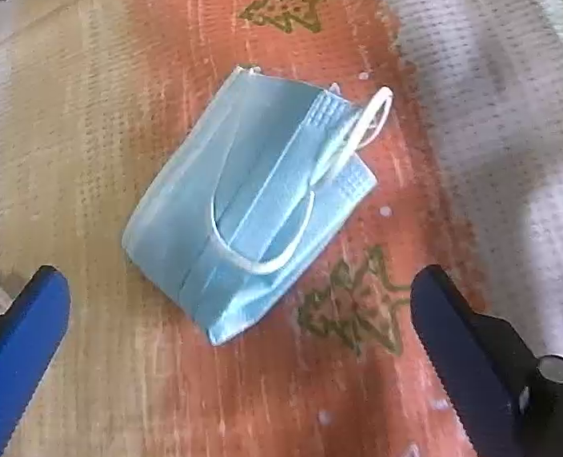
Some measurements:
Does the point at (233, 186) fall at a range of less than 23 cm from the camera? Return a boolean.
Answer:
true
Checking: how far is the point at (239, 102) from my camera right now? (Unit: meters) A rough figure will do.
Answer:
Roughly 0.18 m.
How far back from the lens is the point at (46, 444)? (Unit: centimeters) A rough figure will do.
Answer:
It's about 17 cm away.
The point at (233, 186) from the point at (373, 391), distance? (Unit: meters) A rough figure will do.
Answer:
Around 0.08 m.
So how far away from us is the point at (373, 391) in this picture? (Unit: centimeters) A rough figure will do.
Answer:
I'd say 15 cm.
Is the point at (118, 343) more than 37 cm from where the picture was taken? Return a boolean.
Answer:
false
